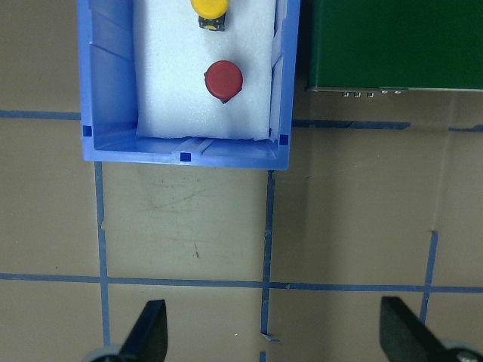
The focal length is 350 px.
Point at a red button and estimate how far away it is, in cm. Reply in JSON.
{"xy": [223, 78], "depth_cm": 35.1}
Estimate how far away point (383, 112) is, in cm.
46.9
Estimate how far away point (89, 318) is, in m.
0.53
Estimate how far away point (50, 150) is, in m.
0.48
